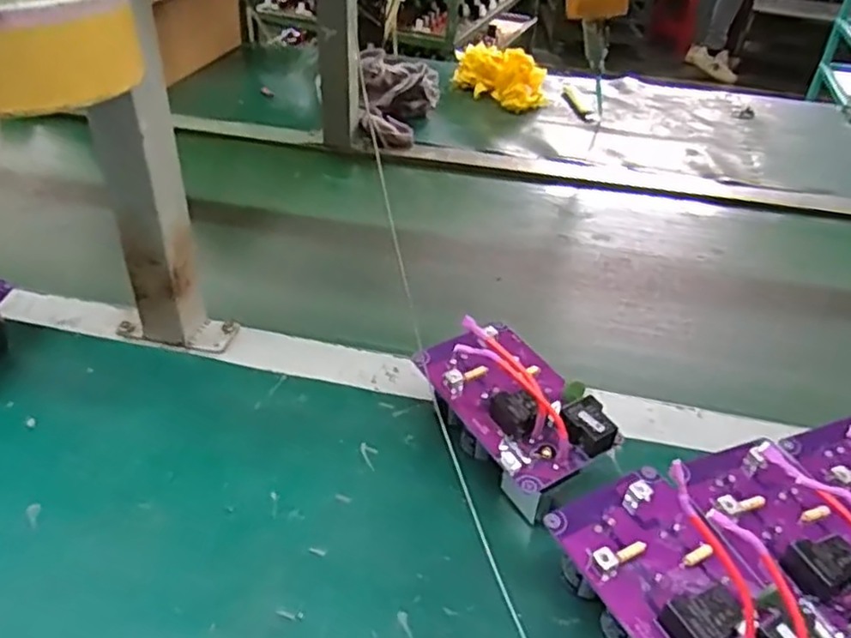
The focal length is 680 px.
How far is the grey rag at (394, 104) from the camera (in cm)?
98.4
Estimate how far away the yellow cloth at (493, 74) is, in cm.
112.0
